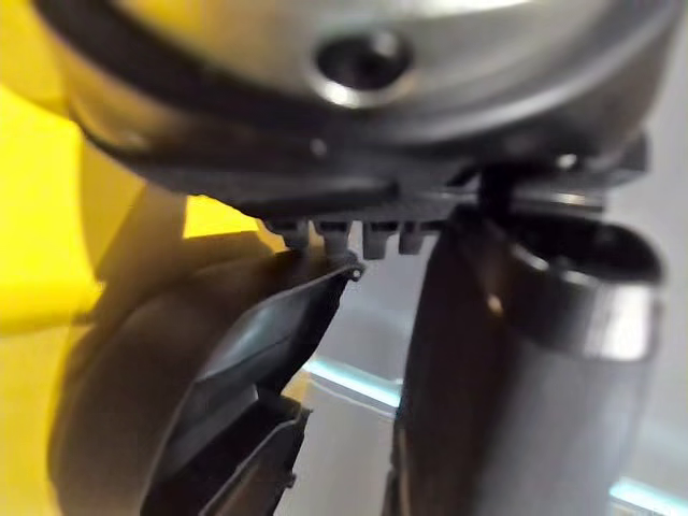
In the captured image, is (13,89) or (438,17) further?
(13,89)

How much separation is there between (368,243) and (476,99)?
0.080 m

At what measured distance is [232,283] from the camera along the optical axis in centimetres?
12.0

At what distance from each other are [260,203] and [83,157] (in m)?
0.088

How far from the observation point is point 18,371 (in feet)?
0.384

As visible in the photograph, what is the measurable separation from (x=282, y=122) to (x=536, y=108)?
3.7 cm

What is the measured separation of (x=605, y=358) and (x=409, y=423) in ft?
0.128

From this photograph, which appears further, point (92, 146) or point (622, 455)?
point (92, 146)

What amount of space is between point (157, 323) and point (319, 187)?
78 mm

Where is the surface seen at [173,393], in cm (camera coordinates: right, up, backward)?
(-5.3, -3.4, -9.3)

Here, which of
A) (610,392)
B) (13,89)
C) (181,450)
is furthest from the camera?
(181,450)

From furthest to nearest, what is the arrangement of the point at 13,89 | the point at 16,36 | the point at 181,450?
the point at 181,450 > the point at 13,89 > the point at 16,36

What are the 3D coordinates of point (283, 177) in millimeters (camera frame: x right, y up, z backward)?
(-14, 19, -61)

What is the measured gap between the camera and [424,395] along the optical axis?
0.202 ft

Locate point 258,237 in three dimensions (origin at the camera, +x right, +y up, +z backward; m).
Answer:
(-0.049, 0.020, -0.159)

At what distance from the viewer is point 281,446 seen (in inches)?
9.17

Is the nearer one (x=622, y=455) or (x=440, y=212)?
(x=622, y=455)

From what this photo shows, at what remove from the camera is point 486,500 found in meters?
0.051

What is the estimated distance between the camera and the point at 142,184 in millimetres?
131

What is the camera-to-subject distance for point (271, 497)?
256 mm

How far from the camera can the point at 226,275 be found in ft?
0.406

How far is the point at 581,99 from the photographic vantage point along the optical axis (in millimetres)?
42
